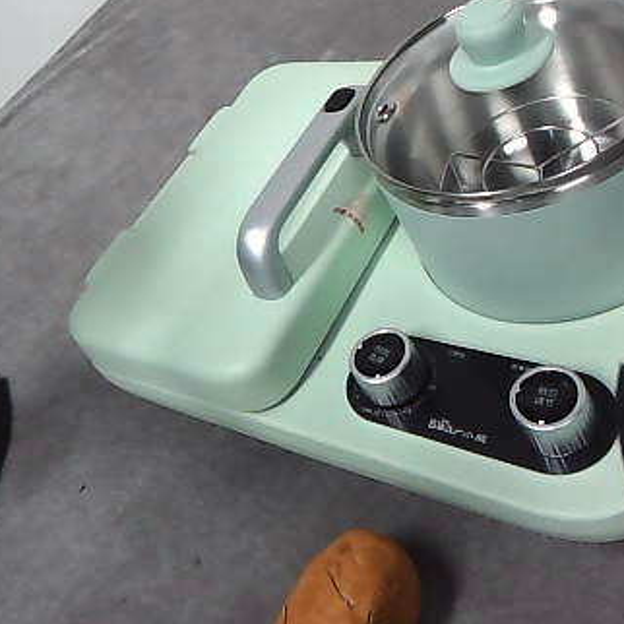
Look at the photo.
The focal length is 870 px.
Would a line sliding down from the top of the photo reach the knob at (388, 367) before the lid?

no

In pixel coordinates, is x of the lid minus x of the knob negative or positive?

positive

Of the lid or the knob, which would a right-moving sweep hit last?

the lid

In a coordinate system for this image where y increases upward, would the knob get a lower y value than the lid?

yes

